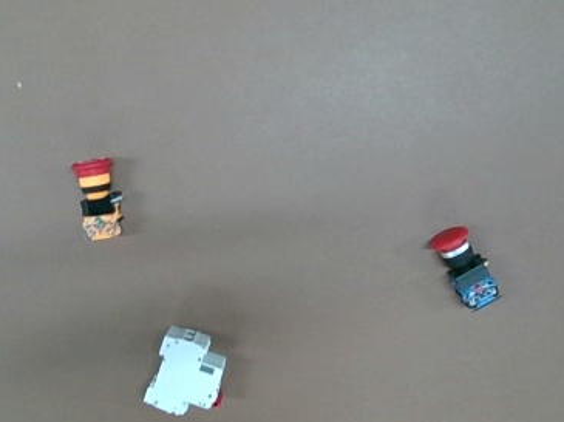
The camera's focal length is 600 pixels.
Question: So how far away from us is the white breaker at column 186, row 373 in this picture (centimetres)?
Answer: It's 58.4 cm away.

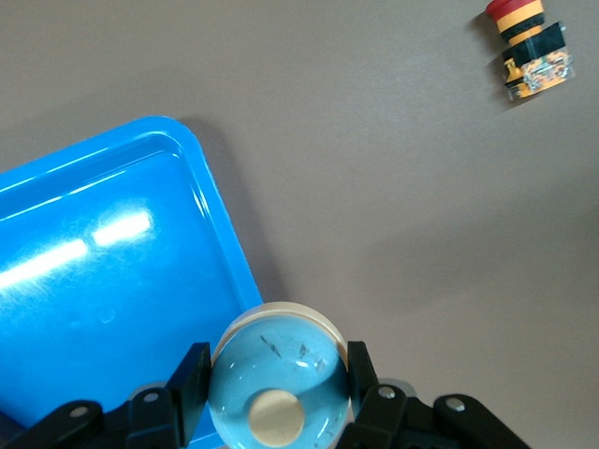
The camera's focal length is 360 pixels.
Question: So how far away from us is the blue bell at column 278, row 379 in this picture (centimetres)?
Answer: It's 13.4 cm away.

